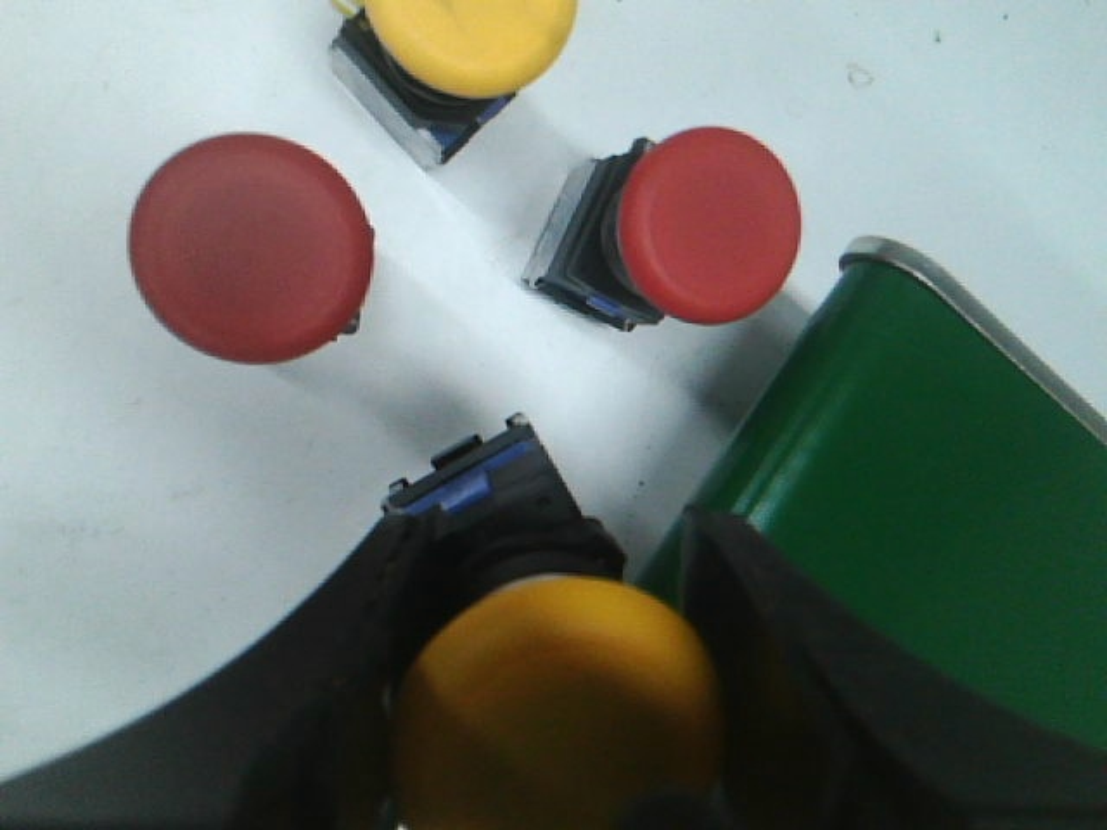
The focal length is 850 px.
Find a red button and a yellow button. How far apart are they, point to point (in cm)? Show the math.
Red button: at (251, 234), depth ≈ 14.0 cm
Yellow button: at (467, 47), depth ≈ 14.9 cm
Gap in the image plane ≈ 4.9 cm
Depth gap = 14.9 - 14.0 = 0.9 cm
Total distance = sqrt(gap in the image plane^2 + depth gap^2) = sqrt(4.9^2 + 0.9^2) = 5.0 cm
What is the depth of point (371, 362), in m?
0.22
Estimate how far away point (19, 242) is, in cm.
19.6
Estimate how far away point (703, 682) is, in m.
0.10
